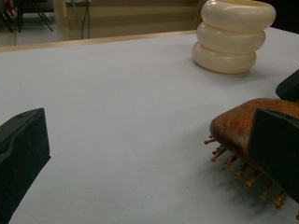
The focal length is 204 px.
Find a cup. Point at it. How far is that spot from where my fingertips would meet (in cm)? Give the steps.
Where the fingertips would meet: pixel (144, 115), depth ~ 11.2 cm
Cup: pixel (233, 37), depth ~ 29.1 cm
Ahead = object depth - fingertip depth = 29.1 - 11.2 = 17.9 cm
Right of the fingertips ~ 14.6 cm
Down from the fingertips ~ -11.0 cm
Straight-line distance = sqrt(ahead**2 + right**2 + down**2) = sqrt(17.9**2 + 14.6**2 + (-11.0)**2) = 25.6 cm
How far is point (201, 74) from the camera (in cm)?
32.5
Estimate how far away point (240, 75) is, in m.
0.33
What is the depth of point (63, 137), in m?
0.19
